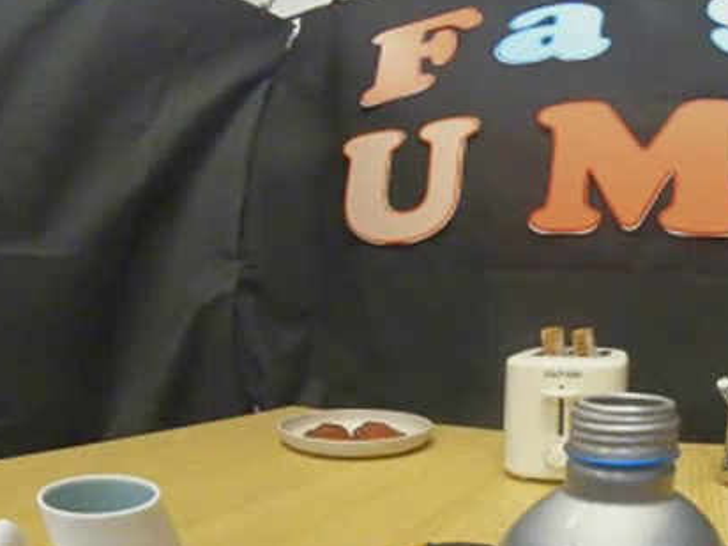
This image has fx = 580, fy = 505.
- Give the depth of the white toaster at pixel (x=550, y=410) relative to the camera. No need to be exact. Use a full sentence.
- From the viewpoint of this photo, the white toaster at pixel (x=550, y=410) is 0.52 metres away.
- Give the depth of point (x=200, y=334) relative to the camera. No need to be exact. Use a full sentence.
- From the viewpoint of this photo, point (x=200, y=334) is 1.05 metres away.
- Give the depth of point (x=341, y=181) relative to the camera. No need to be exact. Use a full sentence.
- From the viewpoint of this photo, point (x=341, y=181) is 1.05 metres away.
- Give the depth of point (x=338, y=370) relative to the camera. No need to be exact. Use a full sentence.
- From the viewpoint of this photo, point (x=338, y=370) is 1.04 metres away.
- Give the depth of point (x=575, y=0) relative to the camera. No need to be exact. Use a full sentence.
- From the viewpoint of this photo, point (x=575, y=0) is 0.82 metres away.
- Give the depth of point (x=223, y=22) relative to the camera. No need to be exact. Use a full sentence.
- From the viewpoint of this photo, point (x=223, y=22) is 1.07 metres away.
